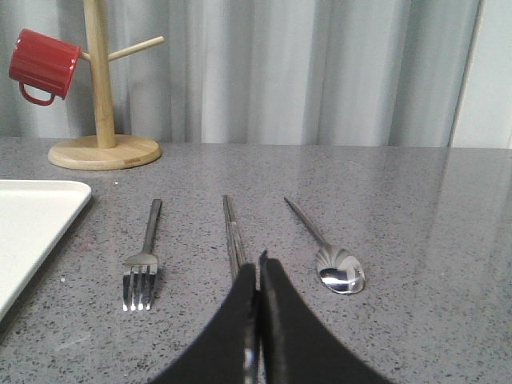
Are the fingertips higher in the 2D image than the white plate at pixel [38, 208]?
No.
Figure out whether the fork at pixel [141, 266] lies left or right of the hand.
My answer: left.
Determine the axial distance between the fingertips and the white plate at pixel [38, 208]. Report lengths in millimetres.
It's 264 mm.
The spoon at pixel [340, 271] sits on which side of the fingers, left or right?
Going by the photo, right.
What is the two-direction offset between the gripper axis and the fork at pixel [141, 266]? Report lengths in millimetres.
The alignment correction needed for the fork at pixel [141, 266] in the tool frame is 87 mm to the left and 89 mm down.
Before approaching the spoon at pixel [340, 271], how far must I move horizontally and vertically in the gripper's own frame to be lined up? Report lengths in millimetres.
In the gripper frame, pointing the fingers straight at the spoon at pixel [340, 271] calls for a shift of 62 mm to the right and 98 mm down.
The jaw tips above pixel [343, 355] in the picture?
Yes.
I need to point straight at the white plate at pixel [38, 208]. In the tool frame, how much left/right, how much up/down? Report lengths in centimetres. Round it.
It's 22 cm to the left and 9 cm down.
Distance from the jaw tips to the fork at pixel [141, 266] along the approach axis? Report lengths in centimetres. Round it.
Around 15 cm to go.
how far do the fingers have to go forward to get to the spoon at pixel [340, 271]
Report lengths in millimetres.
161 mm along the approach axis.
